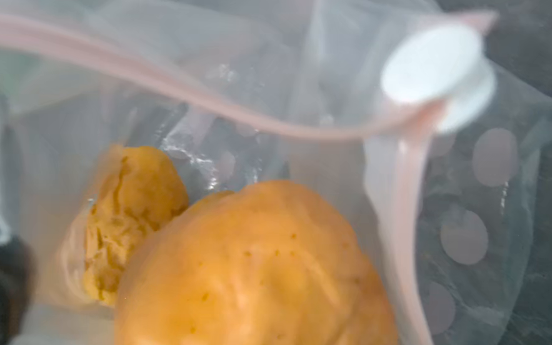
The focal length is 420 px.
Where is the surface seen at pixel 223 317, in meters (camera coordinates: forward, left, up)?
(0.071, 0.009, -0.023)

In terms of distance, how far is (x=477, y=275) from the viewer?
211 mm

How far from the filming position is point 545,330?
19.4cm

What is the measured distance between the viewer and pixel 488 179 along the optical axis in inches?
9.06

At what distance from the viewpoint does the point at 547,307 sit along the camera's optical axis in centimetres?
19.7

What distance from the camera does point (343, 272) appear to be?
79 millimetres

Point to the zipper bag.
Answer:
(114, 52)

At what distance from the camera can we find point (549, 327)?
19.4cm

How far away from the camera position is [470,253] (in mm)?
216

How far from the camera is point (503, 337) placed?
197mm

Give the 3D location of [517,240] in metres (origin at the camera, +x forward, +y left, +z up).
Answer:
(0.213, -0.117, -0.032)
